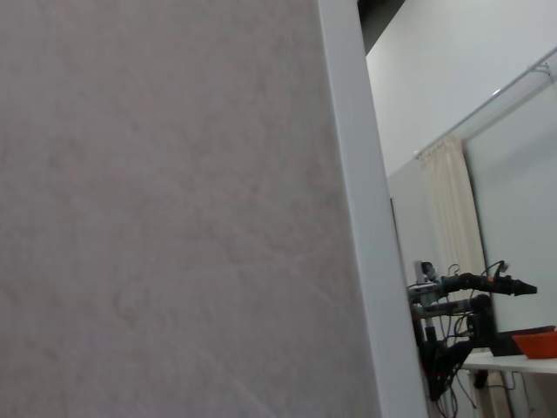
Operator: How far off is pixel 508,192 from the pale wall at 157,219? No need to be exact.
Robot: 2087 millimetres
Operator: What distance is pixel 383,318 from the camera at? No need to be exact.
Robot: 653 millimetres
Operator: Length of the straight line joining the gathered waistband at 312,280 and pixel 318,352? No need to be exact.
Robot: I'd need a view that shows the gathered waistband, and this one doesn't.
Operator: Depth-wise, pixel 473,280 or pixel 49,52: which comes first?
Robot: pixel 49,52
